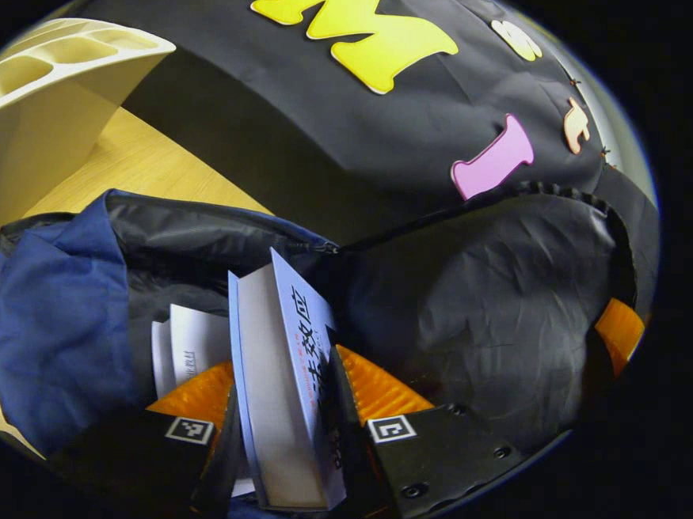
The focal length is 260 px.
The camera is separated from the spot at (309, 346) by 0.116 m.
The estimated depth of the spot at (294, 179) from the camera is 0.442 m.
The distance between the lens and the spot at (237, 165) is 0.396 m.
Of the spot at (155, 170) and the spot at (192, 286), the more remote from the camera is the spot at (155, 170).
The spot at (246, 340) sits 0.102 m from the camera.
